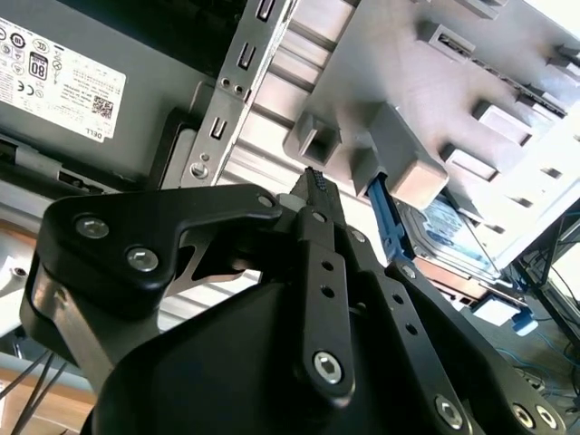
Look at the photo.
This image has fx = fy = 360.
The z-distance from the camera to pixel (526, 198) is 384 millimetres.
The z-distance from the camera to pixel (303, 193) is 146 millimetres.
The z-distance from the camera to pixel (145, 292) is 69 millimetres.
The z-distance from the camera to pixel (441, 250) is 254 millimetres.
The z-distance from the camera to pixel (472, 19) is 291 millimetres.
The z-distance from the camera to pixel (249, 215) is 103 millimetres.
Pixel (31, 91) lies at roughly 186 millimetres from the camera.
